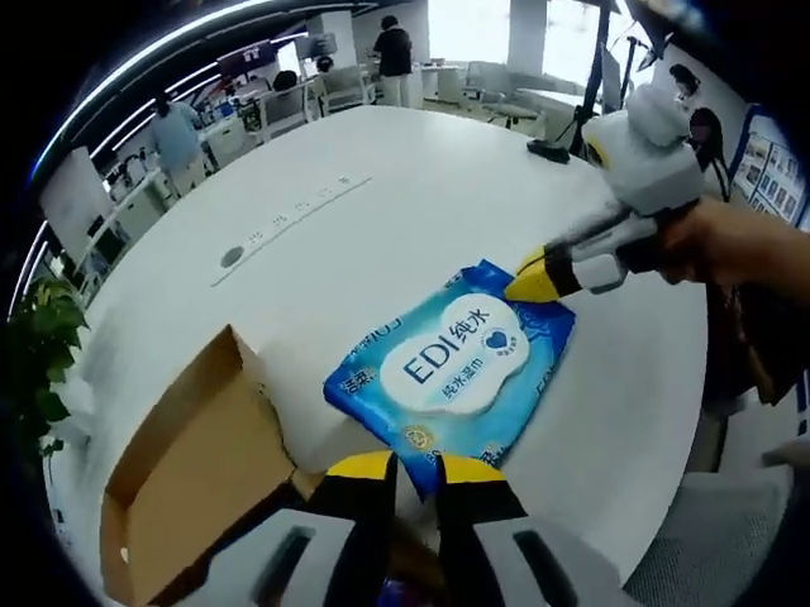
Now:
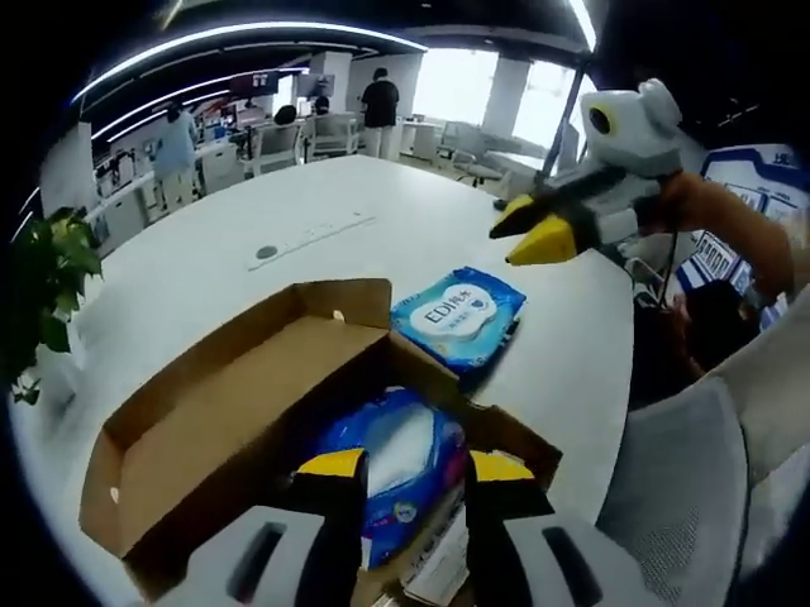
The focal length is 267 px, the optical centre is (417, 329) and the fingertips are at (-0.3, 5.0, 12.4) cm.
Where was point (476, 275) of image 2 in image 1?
[498, 277]
